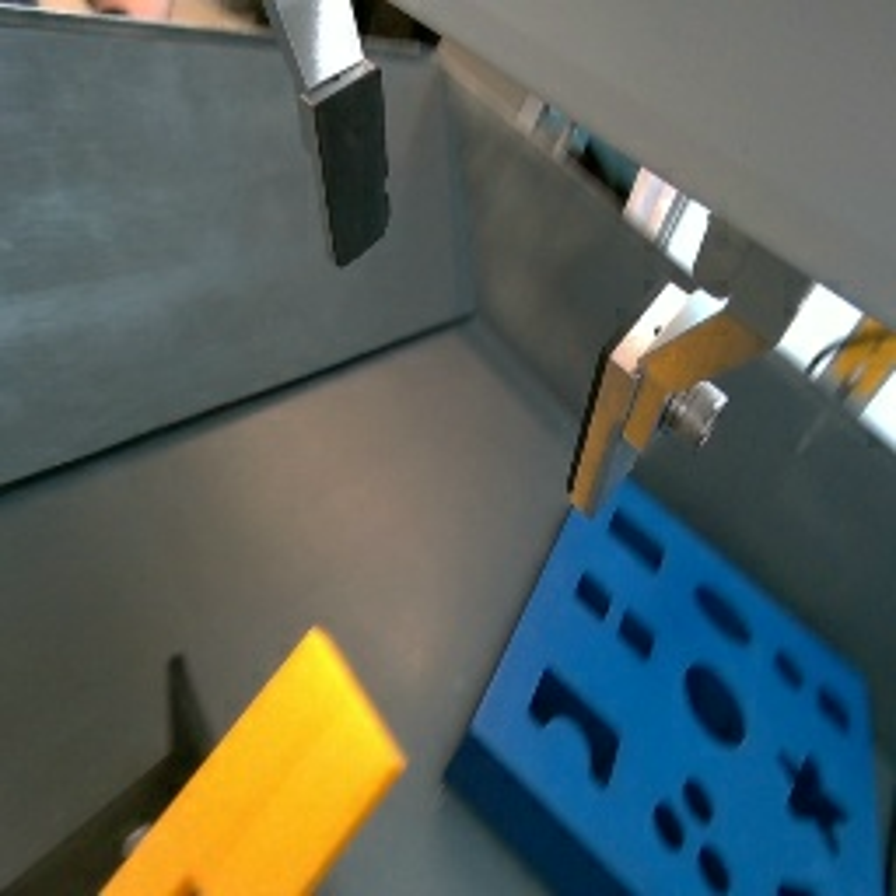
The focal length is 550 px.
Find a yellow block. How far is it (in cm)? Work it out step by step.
Pixel: (313, 757)
Edge pixels: (210, 760), (333, 859)
Apparent span = √((333 − 210)² + (859 − 760)²) = 158 px
Physical span ≈ 5.6 cm
Distance from the camera = focal length × physical span / apparent span = 550 × 5.6 / 158 = 19.5 cm
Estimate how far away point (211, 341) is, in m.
0.406
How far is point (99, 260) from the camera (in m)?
0.358
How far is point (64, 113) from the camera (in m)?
0.350
